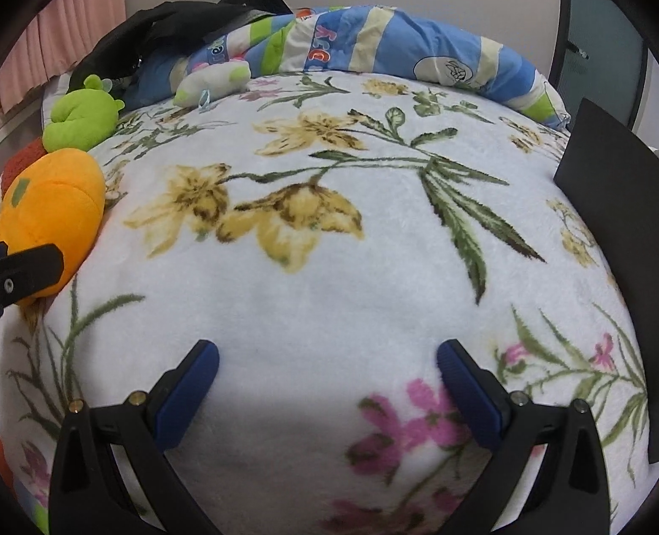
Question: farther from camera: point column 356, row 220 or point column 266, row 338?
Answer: point column 356, row 220

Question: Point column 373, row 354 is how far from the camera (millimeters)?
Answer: 95 millimeters

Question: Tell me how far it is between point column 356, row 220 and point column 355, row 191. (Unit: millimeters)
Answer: 28 millimeters

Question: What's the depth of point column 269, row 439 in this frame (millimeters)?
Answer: 74 millimeters

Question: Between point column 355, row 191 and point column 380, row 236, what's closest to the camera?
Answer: point column 380, row 236

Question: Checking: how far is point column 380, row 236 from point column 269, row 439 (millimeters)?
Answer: 106 millimeters

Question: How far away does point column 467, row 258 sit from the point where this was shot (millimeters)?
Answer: 124 millimeters

